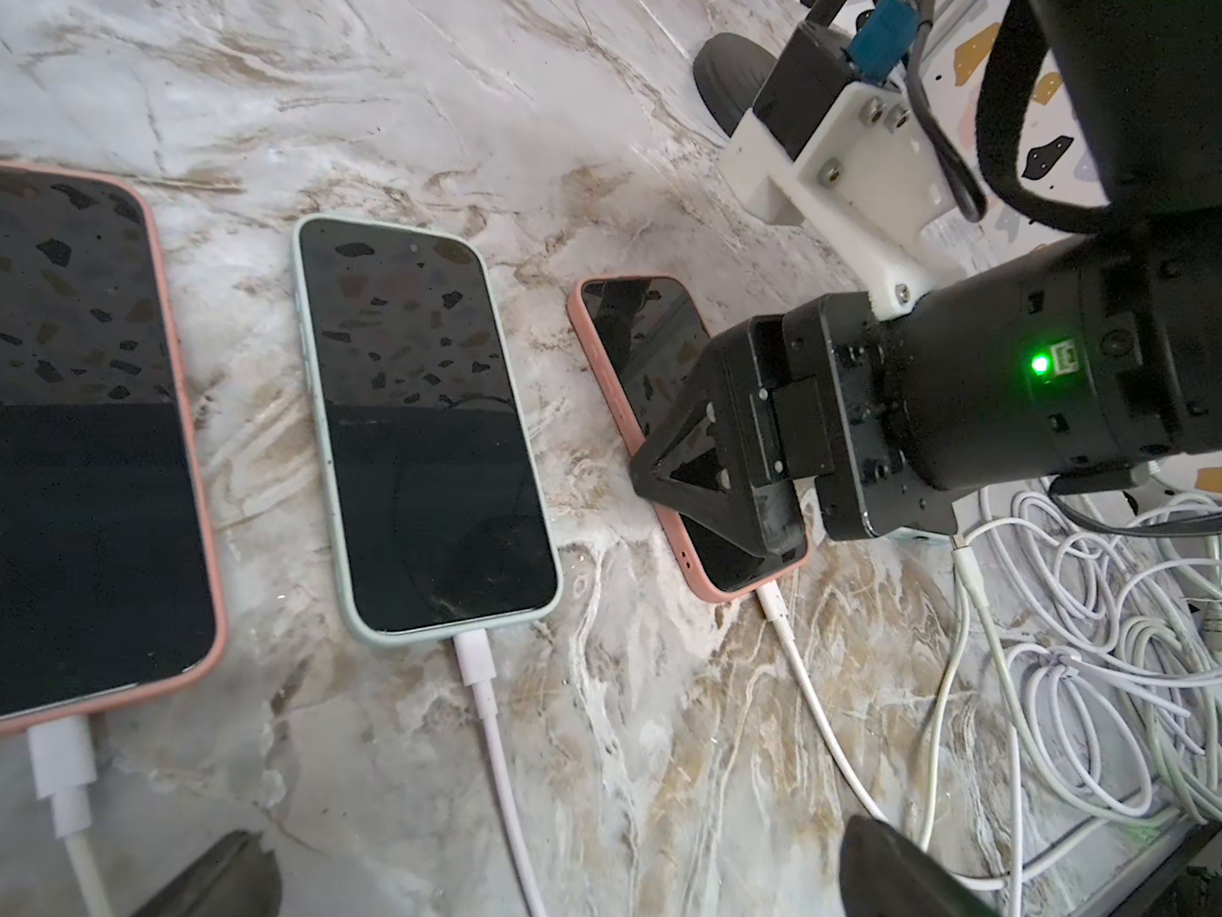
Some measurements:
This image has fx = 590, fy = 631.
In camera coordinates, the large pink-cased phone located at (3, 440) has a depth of 5.7 in.
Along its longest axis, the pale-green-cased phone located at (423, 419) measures 5.8 in.
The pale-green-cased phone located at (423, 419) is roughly 2.7 in across.
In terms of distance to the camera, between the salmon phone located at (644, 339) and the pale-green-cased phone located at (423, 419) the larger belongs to the salmon phone.
